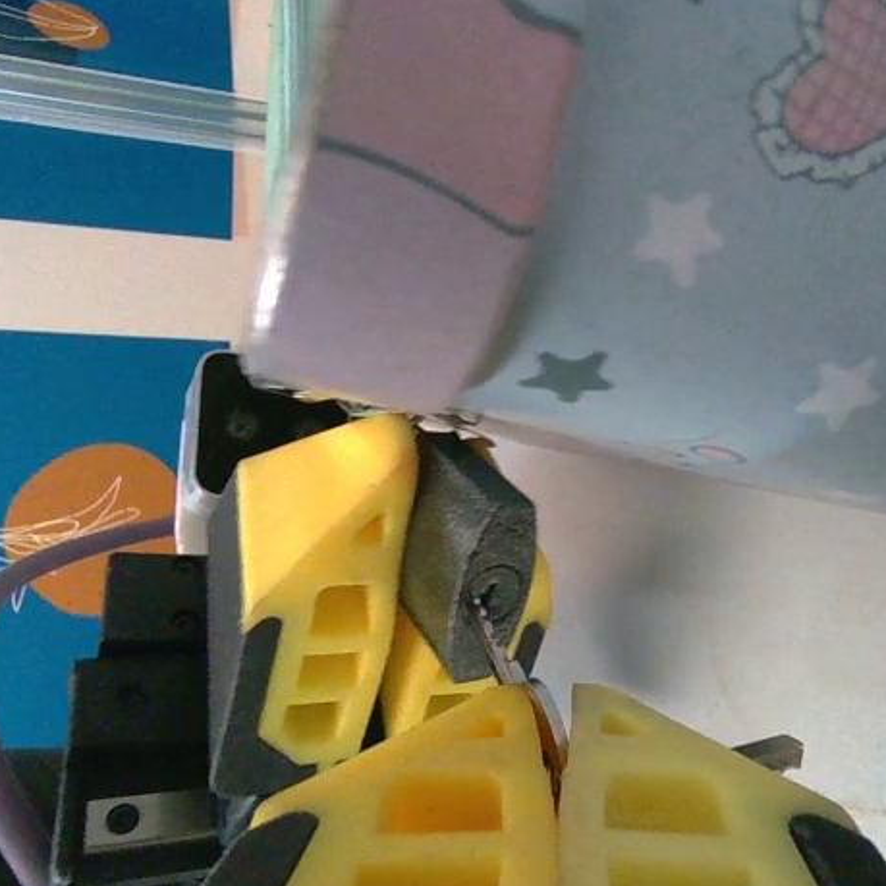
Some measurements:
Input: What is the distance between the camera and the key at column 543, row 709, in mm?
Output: 85 mm
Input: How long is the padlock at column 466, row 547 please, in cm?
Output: 3.8 cm
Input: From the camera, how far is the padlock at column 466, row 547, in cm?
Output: 11.8 cm
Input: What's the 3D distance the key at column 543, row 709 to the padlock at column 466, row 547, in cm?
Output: 3.8 cm
